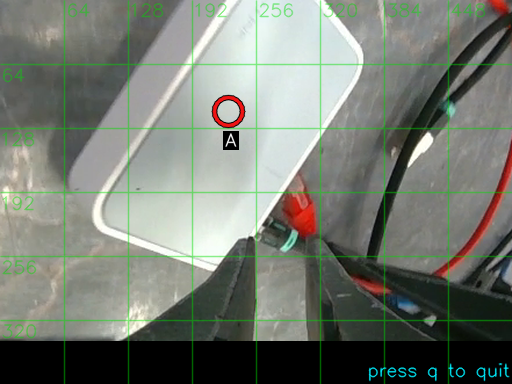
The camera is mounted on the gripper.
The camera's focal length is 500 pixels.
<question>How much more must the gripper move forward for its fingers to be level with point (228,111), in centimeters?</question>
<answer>approx. 4.2 centimeters</answer>
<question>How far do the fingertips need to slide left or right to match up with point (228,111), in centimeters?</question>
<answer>1.7 centimeters left</answer>
